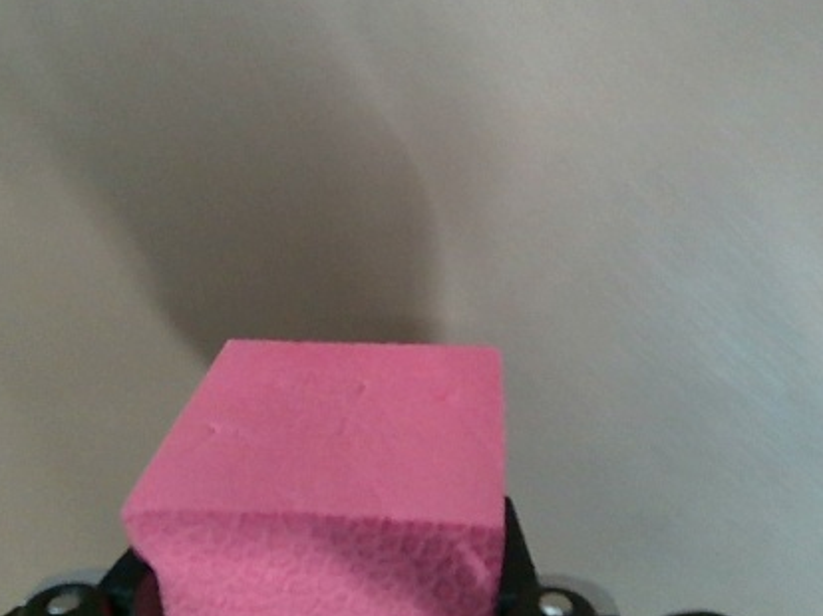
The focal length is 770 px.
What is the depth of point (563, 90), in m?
0.188
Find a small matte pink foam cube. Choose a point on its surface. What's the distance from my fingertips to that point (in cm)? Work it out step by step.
Where the fingertips would meet: at (339, 557), depth ≈ 16.4 cm
Small matte pink foam cube: at (313, 515), depth ≈ 11.8 cm
Ahead = object depth - fingertip depth = 11.8 - 16.4 = -4.6 cm
Right of the fingertips ≈ -0.1 cm
Down from the fingertips ≈ -2.4 cm
Distance = sqrt(ahead^2 + right^2 + down^2) = sqrt((-4.6)^2 + (-0.1)^2 + (-2.4)^2) = 5.2 cm
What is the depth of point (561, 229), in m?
0.200
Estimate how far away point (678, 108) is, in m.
0.186
